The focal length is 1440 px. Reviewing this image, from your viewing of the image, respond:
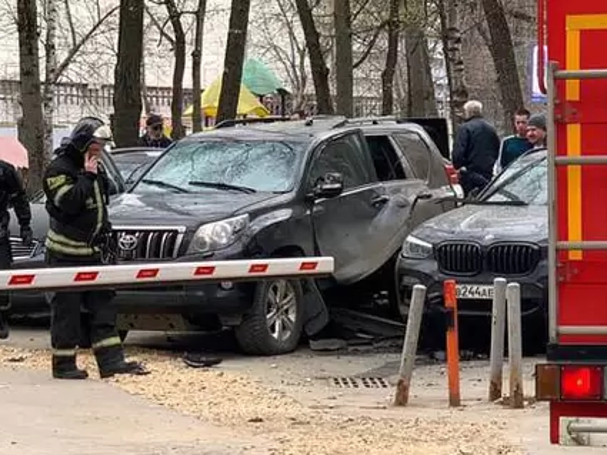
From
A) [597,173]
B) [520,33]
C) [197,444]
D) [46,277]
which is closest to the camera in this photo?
[597,173]

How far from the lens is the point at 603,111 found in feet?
17.6

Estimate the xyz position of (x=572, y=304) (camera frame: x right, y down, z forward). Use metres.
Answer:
(1.00, 0.29, 5.37)

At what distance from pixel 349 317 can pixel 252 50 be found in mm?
67803

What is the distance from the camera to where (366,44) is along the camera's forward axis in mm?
49675

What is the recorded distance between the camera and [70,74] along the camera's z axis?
72.1 meters

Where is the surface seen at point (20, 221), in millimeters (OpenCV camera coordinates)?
(-2397, -48, 12140)

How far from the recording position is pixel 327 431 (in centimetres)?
827

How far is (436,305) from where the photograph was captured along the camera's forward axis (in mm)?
11260

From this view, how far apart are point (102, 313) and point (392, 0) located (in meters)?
22.8

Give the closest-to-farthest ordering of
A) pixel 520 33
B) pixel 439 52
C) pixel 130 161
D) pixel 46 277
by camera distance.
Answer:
pixel 46 277, pixel 130 161, pixel 520 33, pixel 439 52

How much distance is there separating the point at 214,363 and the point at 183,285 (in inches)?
27.6

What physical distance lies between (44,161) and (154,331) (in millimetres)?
11232

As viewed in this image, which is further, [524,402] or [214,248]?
[214,248]

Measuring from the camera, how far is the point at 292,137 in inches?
497

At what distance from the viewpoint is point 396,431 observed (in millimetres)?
8214

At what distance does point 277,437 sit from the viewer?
817cm

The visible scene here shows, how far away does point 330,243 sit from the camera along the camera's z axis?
12168mm

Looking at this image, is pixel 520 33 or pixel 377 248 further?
pixel 520 33

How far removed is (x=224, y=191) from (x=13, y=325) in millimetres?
2824

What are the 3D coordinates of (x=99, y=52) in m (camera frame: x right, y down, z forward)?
(-9.46, -8.14, 66.45)

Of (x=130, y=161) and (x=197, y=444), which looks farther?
(x=130, y=161)

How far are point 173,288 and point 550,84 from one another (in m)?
6.02
